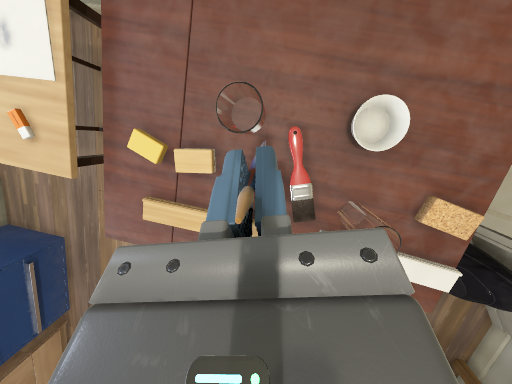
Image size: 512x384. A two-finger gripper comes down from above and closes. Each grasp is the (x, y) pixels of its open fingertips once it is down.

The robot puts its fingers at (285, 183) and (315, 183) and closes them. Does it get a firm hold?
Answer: Yes

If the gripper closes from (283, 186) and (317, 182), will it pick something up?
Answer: Yes

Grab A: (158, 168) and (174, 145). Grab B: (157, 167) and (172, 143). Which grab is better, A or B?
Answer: B

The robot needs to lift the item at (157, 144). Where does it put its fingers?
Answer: [[148, 161], [159, 134]]

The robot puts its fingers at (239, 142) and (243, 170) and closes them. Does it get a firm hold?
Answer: No

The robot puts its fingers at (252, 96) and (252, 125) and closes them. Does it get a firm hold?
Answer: No

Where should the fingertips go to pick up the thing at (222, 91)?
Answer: [[218, 122], [247, 81]]

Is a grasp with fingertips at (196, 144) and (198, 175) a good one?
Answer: Yes

